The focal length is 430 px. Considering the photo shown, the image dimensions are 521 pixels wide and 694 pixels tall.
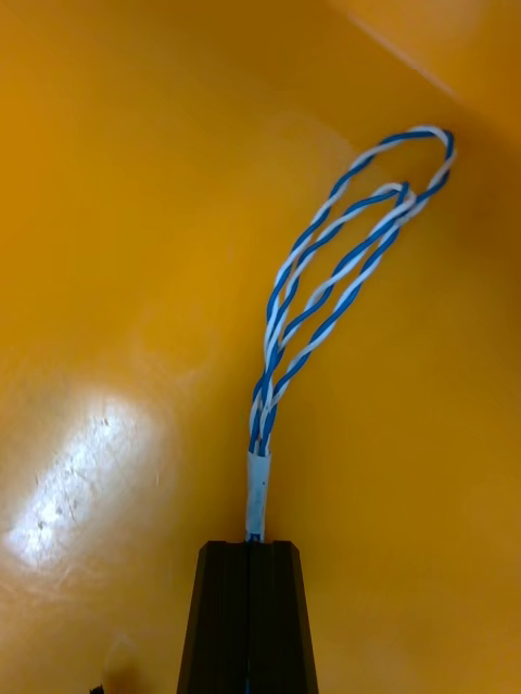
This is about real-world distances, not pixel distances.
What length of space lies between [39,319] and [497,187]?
0.112m

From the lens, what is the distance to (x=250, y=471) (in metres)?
0.107

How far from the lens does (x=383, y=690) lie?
111mm

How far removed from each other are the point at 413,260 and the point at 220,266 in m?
0.044

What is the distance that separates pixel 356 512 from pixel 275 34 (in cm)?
11.3

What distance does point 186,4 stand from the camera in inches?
3.76

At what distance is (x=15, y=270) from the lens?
4.21 inches

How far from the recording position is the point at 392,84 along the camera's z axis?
0.093 m

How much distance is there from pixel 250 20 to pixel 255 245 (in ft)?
0.163

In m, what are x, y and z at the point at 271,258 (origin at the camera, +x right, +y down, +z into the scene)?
(0.005, -0.021, 0.100)

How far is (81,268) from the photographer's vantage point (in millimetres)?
105

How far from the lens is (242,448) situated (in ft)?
0.348

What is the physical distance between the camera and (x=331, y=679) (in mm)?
112

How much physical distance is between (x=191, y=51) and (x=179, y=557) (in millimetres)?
124

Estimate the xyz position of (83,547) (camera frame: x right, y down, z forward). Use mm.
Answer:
(-45, 54, 115)

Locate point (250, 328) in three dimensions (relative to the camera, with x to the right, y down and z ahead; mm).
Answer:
(0, -4, 102)

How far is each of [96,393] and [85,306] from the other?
22mm

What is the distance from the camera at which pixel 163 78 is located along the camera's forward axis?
0.098m
